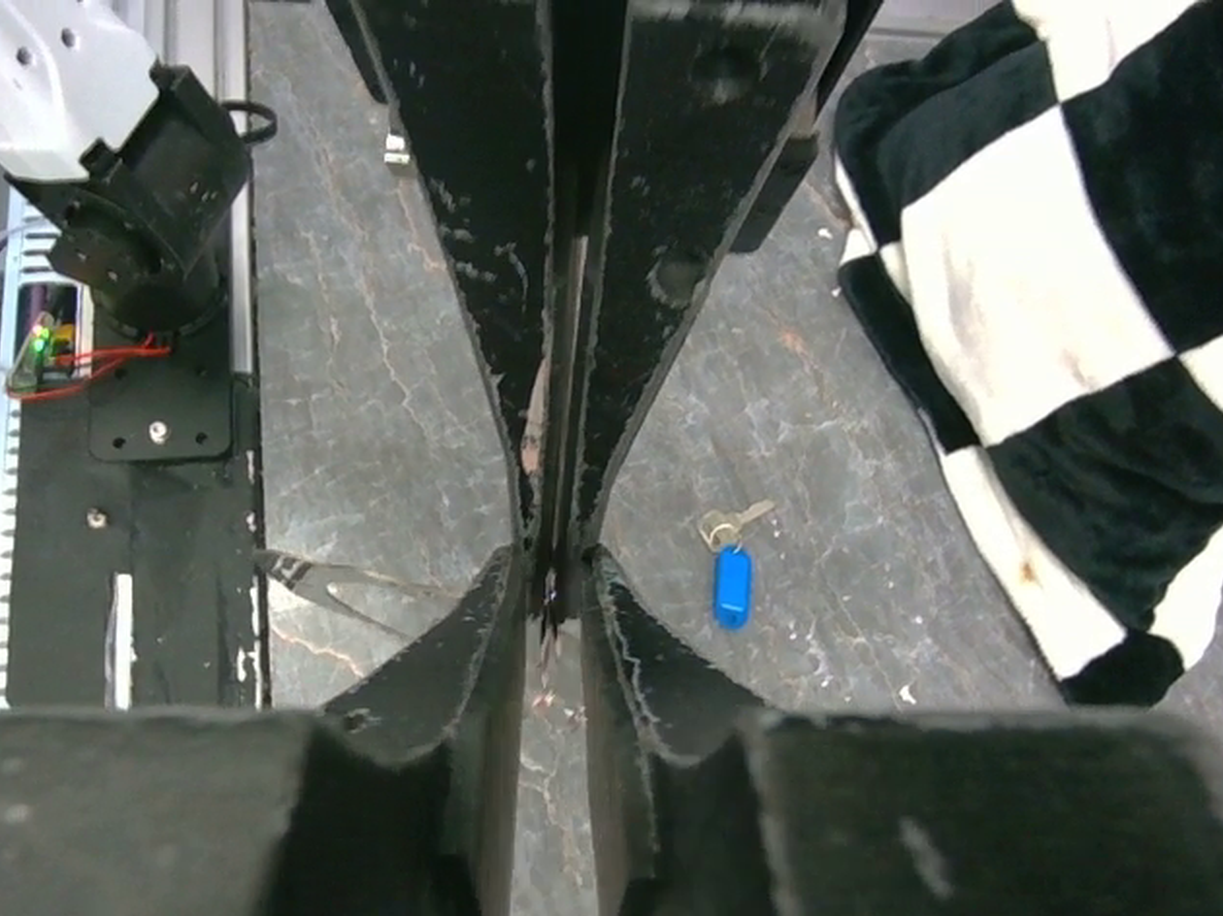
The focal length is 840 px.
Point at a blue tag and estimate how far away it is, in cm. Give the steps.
Location: (732, 563)
Edge pixels: (730, 629), (736, 548)
Size in pixels = sqrt((736 - 730)^2 + (629 - 548)^2) = 81 px
True size: about 4.6 cm
Depth = focal length * true size / size in pixels = 840 * 4.6 / 81 = 47.7 cm
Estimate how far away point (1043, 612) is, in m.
0.506
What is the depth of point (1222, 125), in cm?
40.0
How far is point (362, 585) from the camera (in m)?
0.441
